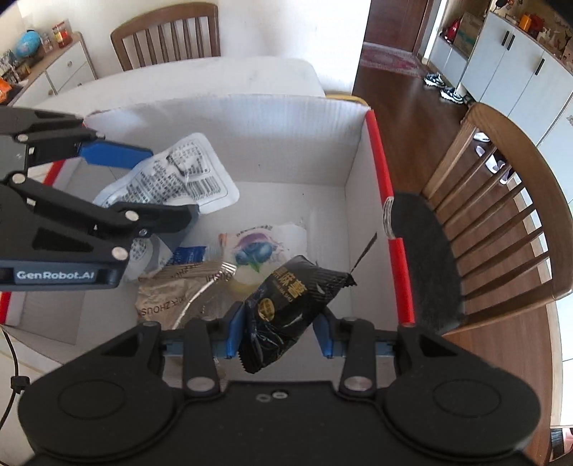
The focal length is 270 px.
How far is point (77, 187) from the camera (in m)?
0.200
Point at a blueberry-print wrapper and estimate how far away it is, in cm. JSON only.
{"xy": [258, 247], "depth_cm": 20.1}
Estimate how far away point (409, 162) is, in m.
1.344
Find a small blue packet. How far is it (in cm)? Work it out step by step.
Pixel: (190, 255)
Endpoints: (171, 256), (204, 254)
Size in the image = √((204 − 171)² + (256 − 254)²) = 33 px
Physical size ≈ 2.9 cm
Depth = focal length × physical size ÷ size in the image = 270 × 2.9 ÷ 33 = 23.7 cm
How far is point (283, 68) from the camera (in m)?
0.405
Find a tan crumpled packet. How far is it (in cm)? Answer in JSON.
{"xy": [172, 290], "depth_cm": 18.6}
